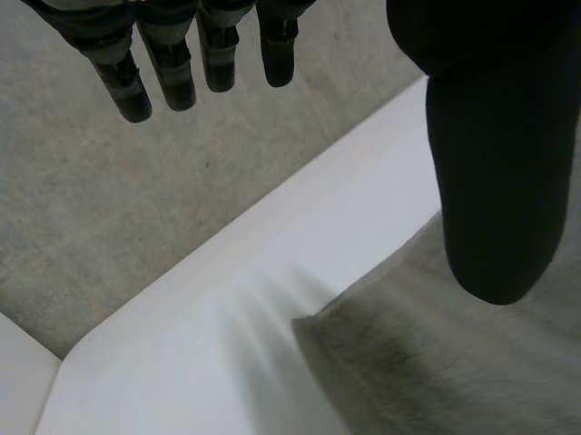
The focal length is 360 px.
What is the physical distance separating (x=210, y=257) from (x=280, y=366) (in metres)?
0.285

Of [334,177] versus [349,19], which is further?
[349,19]

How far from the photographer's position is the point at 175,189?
1.831ft

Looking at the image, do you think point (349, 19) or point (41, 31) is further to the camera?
point (349, 19)

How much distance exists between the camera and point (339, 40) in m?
0.611

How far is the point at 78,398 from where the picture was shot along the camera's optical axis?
15.59 inches

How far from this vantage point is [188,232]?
57.9 cm

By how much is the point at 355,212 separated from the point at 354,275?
0.355ft

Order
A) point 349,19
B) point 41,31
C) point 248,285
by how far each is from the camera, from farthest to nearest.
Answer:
point 349,19 > point 41,31 > point 248,285

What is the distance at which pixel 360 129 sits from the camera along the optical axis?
629 mm

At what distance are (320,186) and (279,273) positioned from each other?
0.594 ft

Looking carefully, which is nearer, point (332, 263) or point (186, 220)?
point (332, 263)

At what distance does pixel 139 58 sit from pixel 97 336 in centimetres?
40.6

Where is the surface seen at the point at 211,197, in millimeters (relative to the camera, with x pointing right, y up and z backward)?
(-131, 38, -582)

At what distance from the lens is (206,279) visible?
0.462m

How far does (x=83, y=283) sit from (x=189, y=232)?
172 millimetres

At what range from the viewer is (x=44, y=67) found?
1.520 feet

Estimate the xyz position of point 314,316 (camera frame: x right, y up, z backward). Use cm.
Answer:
(1.9, -7.9, -29.1)

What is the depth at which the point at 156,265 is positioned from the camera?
0.570 m

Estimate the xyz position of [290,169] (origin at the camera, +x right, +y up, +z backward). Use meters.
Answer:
(-0.002, 0.090, -0.623)

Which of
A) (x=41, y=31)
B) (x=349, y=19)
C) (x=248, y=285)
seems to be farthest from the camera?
(x=349, y=19)

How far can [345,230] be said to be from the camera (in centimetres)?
37.8

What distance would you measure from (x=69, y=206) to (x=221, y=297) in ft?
0.931
